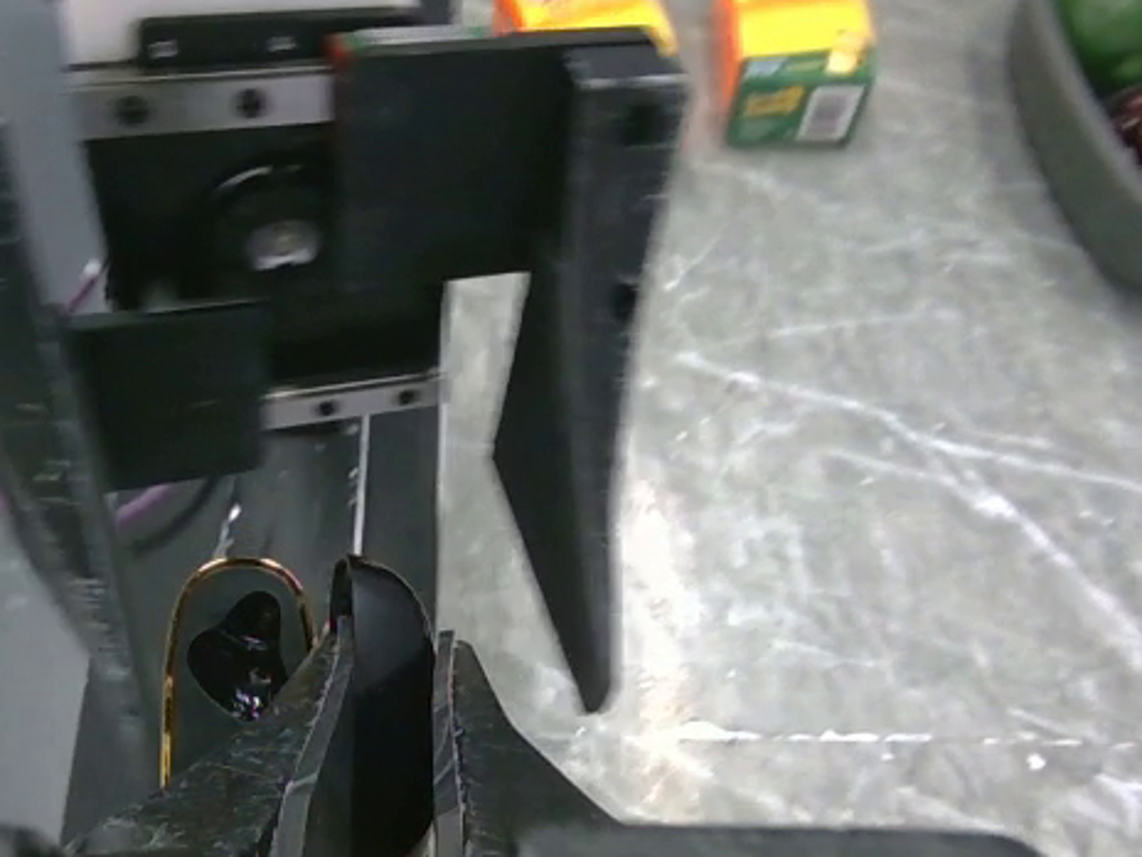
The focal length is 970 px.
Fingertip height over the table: 10.8 in
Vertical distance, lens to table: 16.4 in
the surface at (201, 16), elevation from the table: 12.1 in
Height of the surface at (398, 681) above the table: 11.2 in
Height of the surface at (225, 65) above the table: 11.9 in
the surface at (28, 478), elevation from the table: 10.8 in
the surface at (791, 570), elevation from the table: 0.0 in
